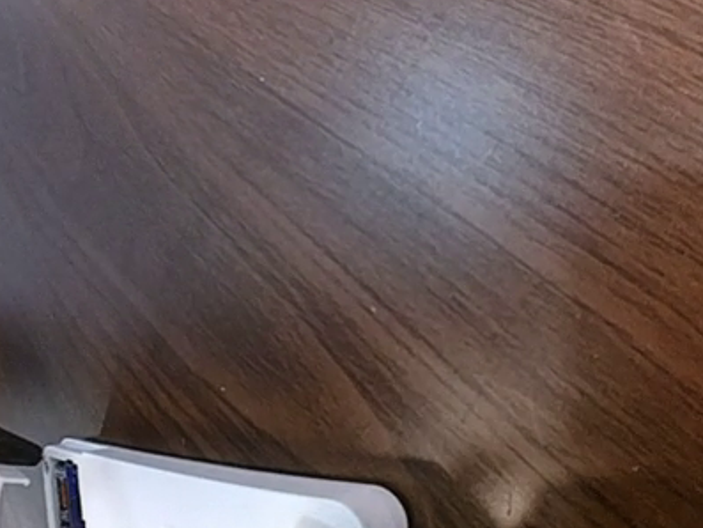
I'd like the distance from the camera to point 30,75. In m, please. 0.248 m.
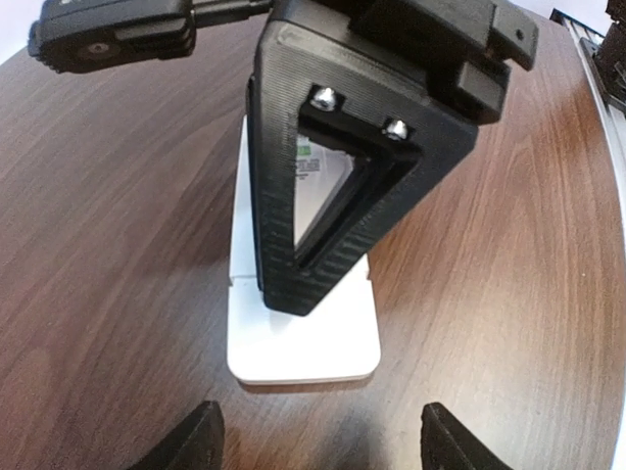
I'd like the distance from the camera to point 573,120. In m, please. 0.228 m.
